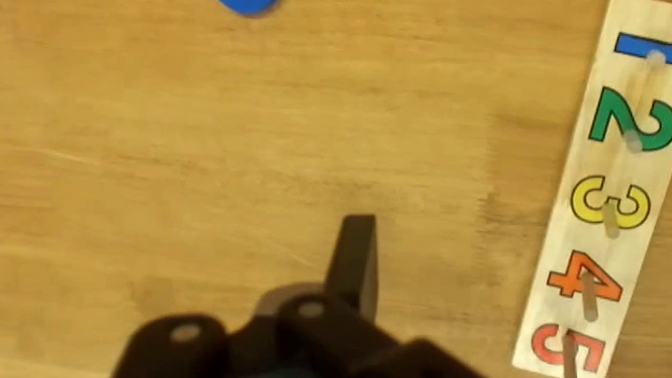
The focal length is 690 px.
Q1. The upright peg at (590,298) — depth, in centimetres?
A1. 37cm

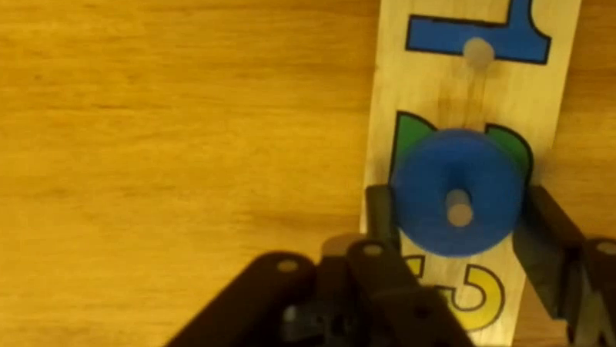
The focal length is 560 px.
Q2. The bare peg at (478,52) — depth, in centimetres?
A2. 16cm

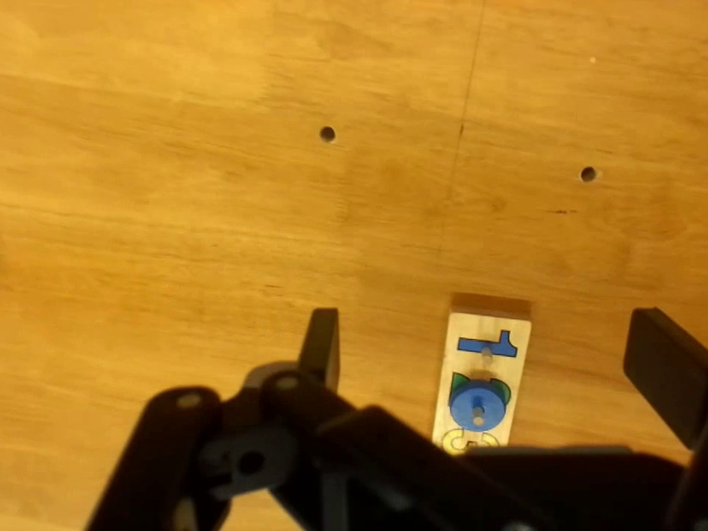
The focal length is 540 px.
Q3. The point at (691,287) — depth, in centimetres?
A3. 33cm

